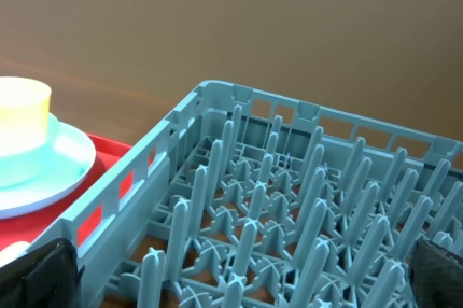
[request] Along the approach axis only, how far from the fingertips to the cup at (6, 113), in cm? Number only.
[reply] 23
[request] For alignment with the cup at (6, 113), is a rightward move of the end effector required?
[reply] Nope.
